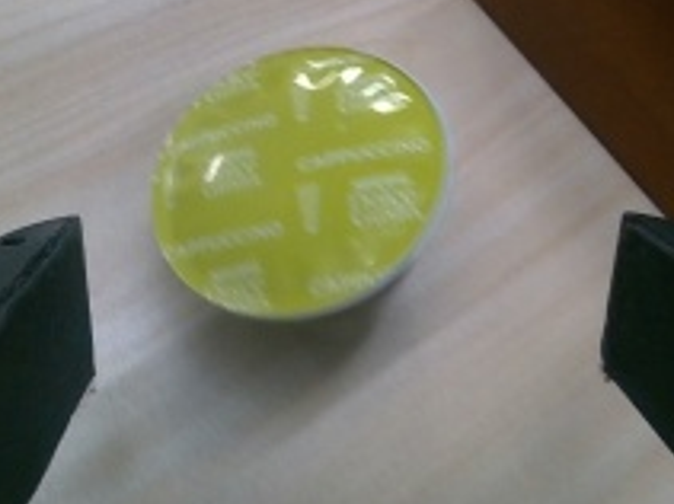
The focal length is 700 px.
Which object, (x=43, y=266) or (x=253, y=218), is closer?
(x=43, y=266)

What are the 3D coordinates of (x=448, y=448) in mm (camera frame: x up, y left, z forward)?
(-41, -23, 149)

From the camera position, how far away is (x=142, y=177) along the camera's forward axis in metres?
0.154

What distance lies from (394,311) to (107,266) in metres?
0.063

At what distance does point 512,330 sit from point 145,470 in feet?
0.278

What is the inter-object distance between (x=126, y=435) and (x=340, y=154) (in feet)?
0.226

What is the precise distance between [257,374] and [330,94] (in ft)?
0.196

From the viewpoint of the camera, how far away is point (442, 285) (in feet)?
0.530

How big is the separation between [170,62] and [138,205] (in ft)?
0.129

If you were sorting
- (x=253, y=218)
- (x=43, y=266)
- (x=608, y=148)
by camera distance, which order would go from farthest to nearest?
1. (x=608, y=148)
2. (x=253, y=218)
3. (x=43, y=266)

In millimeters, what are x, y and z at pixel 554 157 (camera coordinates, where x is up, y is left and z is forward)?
(24, -55, 181)

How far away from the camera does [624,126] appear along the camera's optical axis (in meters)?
0.175

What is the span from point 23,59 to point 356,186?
94 mm

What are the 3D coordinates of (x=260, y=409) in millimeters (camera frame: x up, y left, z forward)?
(-32, 16, 143)

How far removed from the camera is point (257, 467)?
5.46 inches

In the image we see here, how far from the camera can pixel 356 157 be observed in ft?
0.391

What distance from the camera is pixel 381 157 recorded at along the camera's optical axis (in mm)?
118

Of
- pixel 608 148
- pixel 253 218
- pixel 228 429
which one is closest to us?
pixel 253 218

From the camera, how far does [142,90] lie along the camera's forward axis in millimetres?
161

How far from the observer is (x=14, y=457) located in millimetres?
74

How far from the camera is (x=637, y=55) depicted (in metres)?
0.161

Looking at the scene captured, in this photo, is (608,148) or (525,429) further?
(608,148)

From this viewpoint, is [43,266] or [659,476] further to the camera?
[659,476]
